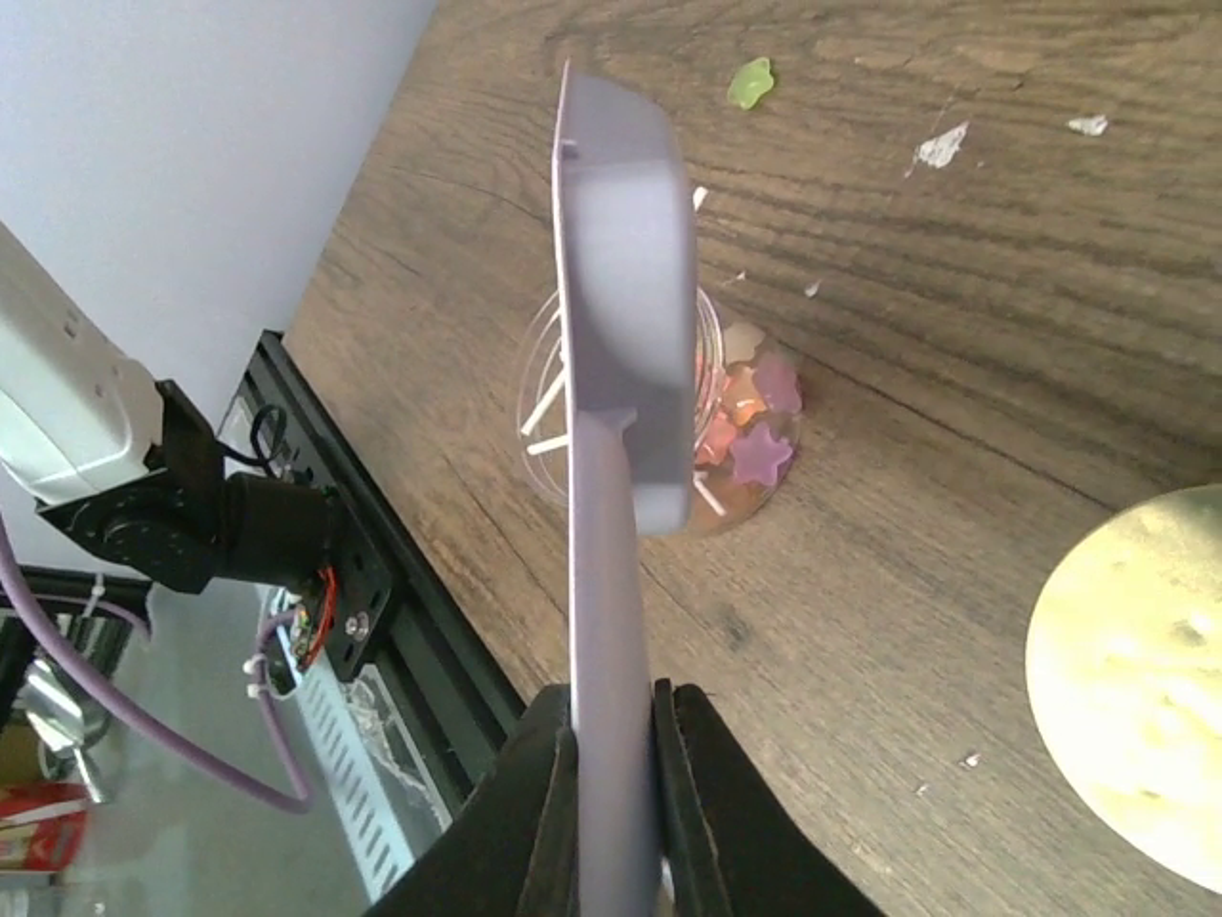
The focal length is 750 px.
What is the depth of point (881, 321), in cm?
23.9
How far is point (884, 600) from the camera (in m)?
0.216
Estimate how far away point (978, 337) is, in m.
0.216
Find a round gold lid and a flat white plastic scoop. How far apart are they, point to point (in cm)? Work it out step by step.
Round gold lid: at (1127, 669), depth ≈ 16.3 cm
Flat white plastic scoop: at (621, 287), depth ≈ 12.4 cm
Difference in the image plane ≈ 13.5 cm
Depth difference = 16.3 - 12.4 = 3.9 cm
Total distance = √(difference in the image plane² + depth difference²) = √(13.5² + 3.9²) = 14.1 cm
